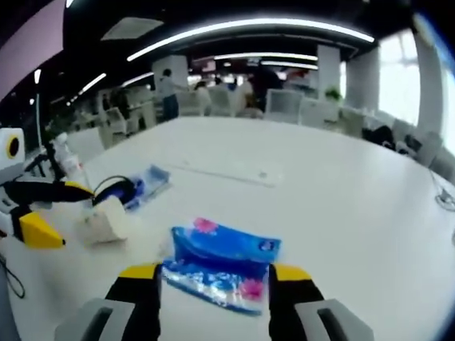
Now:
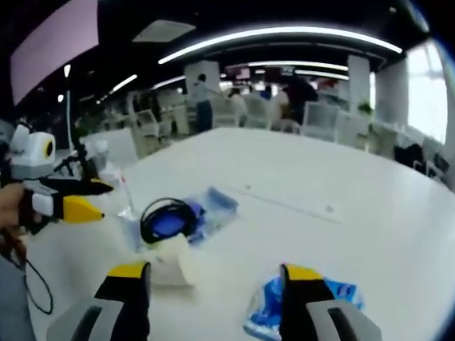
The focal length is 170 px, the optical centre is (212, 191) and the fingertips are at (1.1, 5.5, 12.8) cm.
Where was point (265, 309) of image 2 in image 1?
[176, 256]
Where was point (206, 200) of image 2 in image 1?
[147, 176]
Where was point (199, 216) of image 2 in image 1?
[137, 186]
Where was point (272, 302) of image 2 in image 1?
[182, 249]
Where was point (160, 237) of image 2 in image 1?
[97, 202]
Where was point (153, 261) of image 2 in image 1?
[85, 220]
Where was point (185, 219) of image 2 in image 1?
[126, 190]
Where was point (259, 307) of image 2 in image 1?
[170, 254]
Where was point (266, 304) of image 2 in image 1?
[175, 251]
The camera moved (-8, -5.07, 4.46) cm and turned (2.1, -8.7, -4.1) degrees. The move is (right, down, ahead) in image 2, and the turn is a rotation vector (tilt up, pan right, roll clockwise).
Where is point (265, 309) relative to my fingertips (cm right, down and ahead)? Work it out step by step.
In image 1: (176, 256)
Lens distortion: too large to triangulate
Depth by eye ≈ 15.3 cm
Right of the camera ≈ 6.0 cm
Down from the camera ≈ 13.6 cm
From the fingertips = (right, down, depth) - fingertips = (6.0, 13.6, 15.3) - (1.1, 5.5, 12.8) = (4.9, 8.1, 2.5) cm
Between the fingers? no
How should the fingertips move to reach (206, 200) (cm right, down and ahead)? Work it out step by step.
In image 1: (147, 176)
Lens distortion: too large to triangulate
Depth by eye ≈ 35.9 cm
Right of the camera ≈ -1.4 cm
Down from the camera ≈ 2.0 cm
From the fingertips = (right, down, depth) - fingertips = (-1.4, 2.0, 35.9) - (1.1, 5.5, 12.8) = (-2.5, -3.5, 23.1) cm
Between the fingers? no
